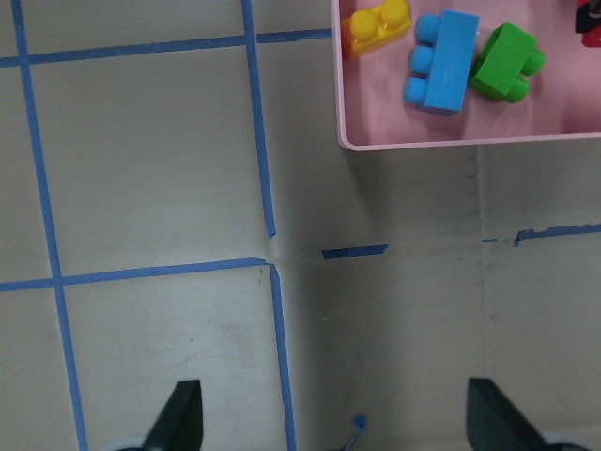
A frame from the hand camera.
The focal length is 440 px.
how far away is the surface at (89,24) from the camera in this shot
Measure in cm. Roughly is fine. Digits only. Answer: 46
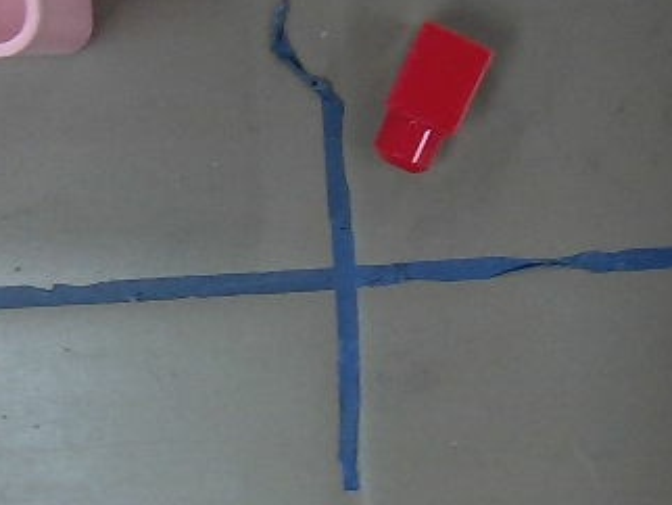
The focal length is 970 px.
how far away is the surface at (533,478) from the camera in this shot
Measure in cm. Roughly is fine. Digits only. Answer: 45
